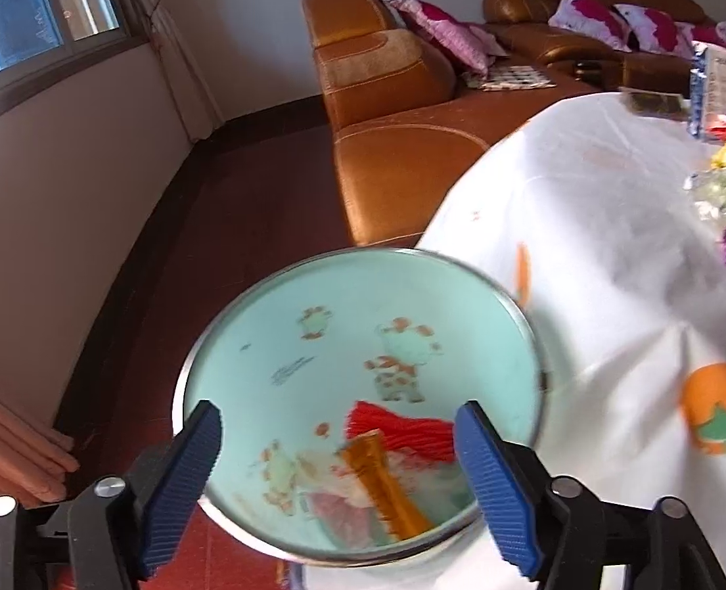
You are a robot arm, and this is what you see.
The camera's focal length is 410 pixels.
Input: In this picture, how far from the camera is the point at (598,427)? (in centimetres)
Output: Depth: 19.4 centimetres.
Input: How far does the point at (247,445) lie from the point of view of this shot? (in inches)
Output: Roughly 11.6 inches.
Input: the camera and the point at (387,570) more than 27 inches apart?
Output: Nope
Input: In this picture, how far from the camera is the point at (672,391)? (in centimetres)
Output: The camera is 17.0 centimetres from the point at (672,391).
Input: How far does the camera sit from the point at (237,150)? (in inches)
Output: Looks like 93.3 inches.
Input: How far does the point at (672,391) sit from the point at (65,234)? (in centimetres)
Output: Best guess: 149.3 centimetres.
